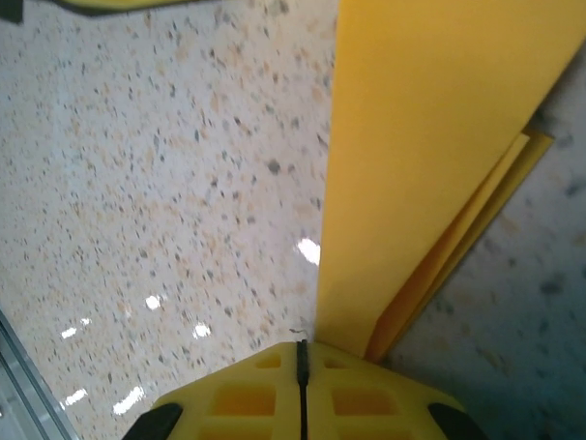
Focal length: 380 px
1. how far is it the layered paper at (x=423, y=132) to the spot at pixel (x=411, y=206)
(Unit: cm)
My estimate is 1.3 centimetres.
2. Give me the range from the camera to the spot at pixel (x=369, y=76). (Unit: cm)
7.1 centimetres.
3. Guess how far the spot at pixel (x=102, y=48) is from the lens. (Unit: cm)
It's 13.7 centimetres away.
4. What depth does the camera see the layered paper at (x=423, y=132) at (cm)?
Maybe 6.7 centimetres.
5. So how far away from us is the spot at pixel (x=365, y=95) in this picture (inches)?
2.9 inches, roughly.
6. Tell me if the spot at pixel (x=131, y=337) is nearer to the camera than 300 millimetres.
Yes
